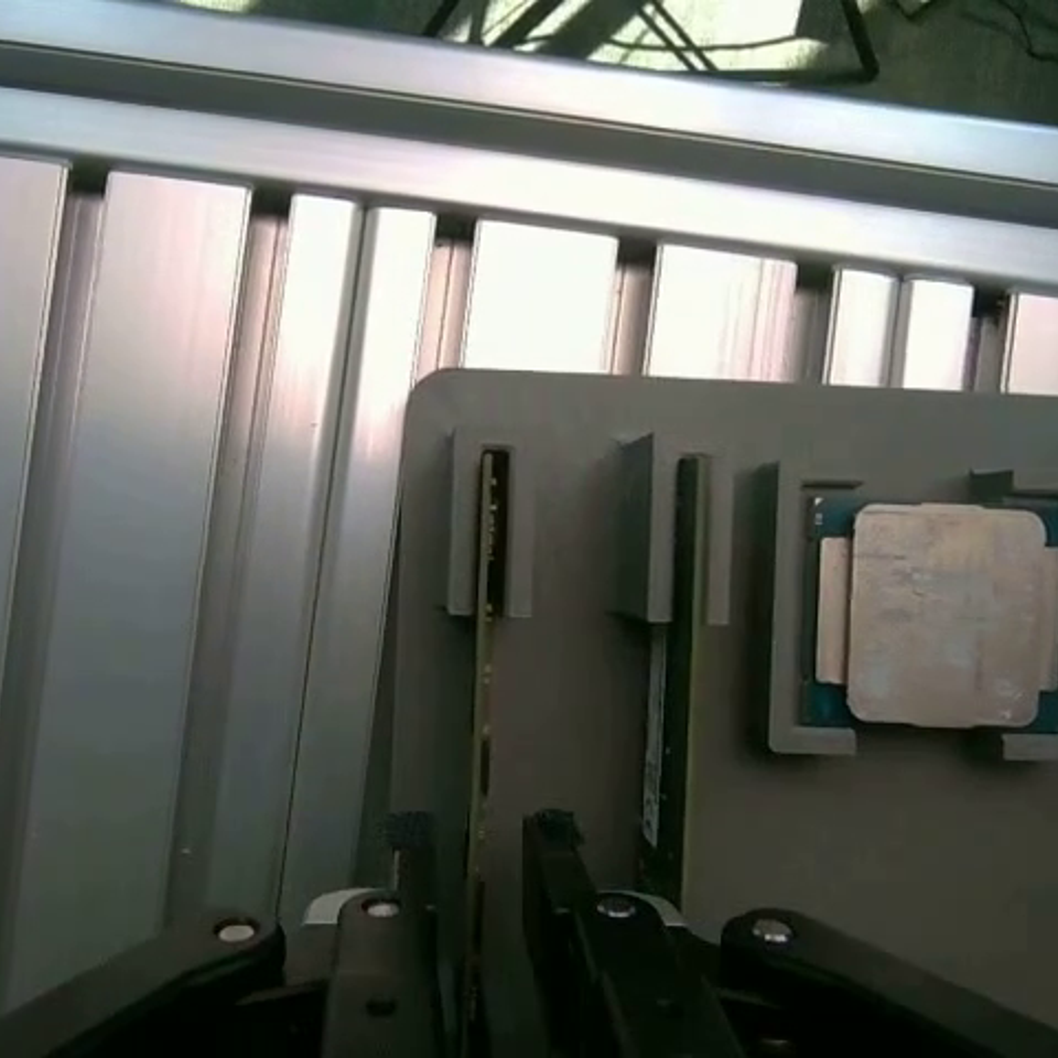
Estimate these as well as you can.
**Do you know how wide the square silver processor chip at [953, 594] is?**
Somewhere near 4.3 centimeters.

